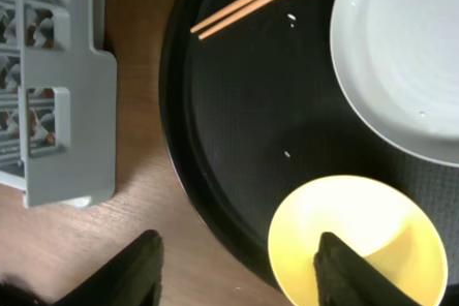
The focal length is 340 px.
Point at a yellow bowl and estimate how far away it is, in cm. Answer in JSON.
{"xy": [350, 207], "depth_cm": 27.1}
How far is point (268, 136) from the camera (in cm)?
30.2
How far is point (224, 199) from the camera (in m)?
0.327
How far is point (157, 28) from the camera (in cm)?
34.0
